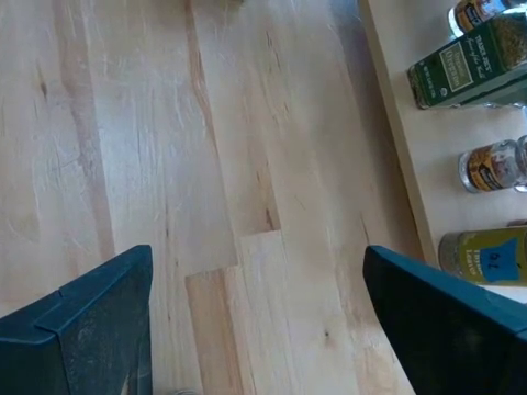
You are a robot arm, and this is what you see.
Q1. Please report the distance between the fingertips and the spice jar at (508,164). Report lengths in centimetres. Leave out the unit.
A1. 29.0

